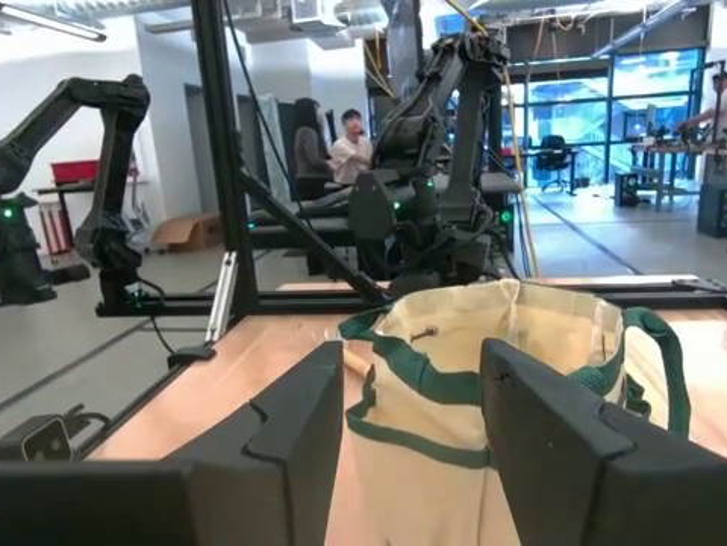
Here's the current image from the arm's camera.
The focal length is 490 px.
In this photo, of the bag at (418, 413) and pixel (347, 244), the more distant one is pixel (347, 244).
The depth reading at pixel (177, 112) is 220.0 inches.
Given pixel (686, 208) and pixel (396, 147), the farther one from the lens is pixel (686, 208).
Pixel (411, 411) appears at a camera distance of 10.1 inches.
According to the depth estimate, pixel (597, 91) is 199.2 inches from the camera.
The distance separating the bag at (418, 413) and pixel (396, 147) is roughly 15.8 inches.
